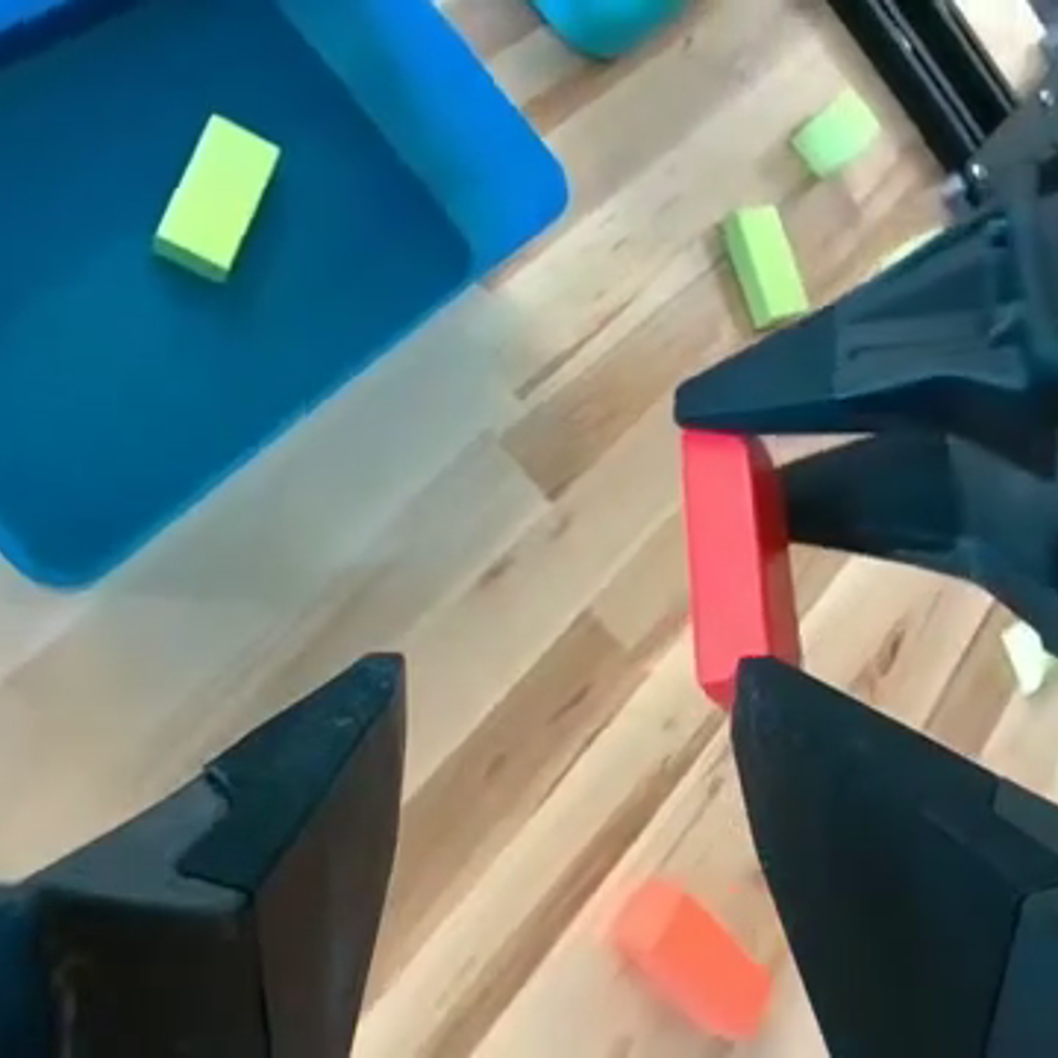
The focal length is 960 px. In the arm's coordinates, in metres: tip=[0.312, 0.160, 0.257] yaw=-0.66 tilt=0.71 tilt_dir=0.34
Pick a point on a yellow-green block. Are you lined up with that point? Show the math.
Yellow-green block: at (218, 201)
Spot straight below the gripper: (218, 749)
Gap right in the image ~ -0.018 m
Gap up in the image ~ 0.208 m
Image right, in the arm's axes = (cos(yaw), sin(yaw)) = (cos(-0.66), sin(-0.66)) = (0.790, -0.613)
Image up, in the arm's axes = (-sin(yaw), cos(yaw)) = (0.613, 0.790)
Move = gap right * image right + gap up * image up = -0.018 * (0.790, -0.613) + 0.208 * (0.613, 0.790) = (0.113, 0.175) m
New position = tip + move = (0.312, 0.160) + (0.113, 0.175) = (0.425, 0.335) m
Length of the move = sqrt(0.113**2 + 0.175**2) = 0.208 m
Lined up (within 0.02 m)? 0.208 >= 0.02, so no
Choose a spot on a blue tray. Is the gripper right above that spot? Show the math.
Blue tray: at (54, 295)
Spot straight below the gripper: (218, 749)
Gap right in the image ~ -0.072 m
Gap up in the image ~ 0.164 m
Image right, in the arm's axes = (cos(yaw), sin(yaw)) = (cos(-0.66), sin(-0.66)) = (0.790, -0.613)
Image up, in the arm's axes = (-sin(yaw), cos(yaw)) = (0.613, 0.790)
Move = gap right * image right + gap up * image up = -0.072 * (0.790, -0.613) + 0.164 * (0.613, 0.790) = (0.044, 0.174) m
New position = tip + move = (0.312, 0.160) + (0.044, 0.174) = (0.356, 0.334) m
Length of the move = sqrt(0.044**2 + 0.174**2) = 0.179 m
Lined up (within 0.02 m)? 0.179 >= 0.02, so no
